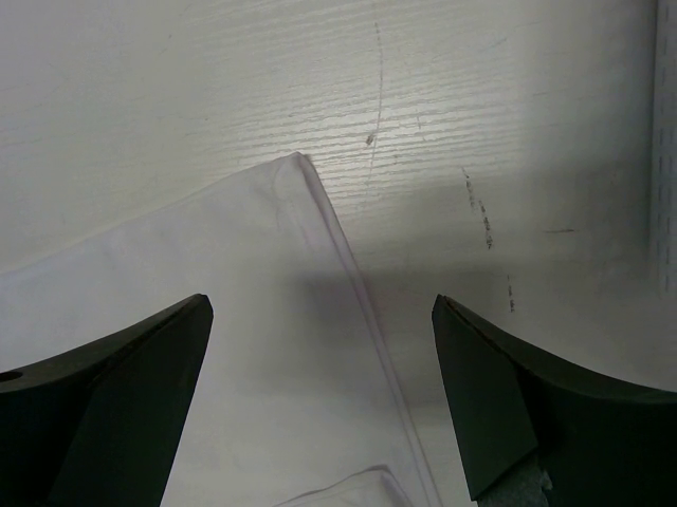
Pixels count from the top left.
- The cloth at (297, 409), left or right of the fingertips, and how much (inches)? Number only. Count right as positive.
= -0.6
- To center the gripper on the grey garment at (525, 483), go left or right?
= right
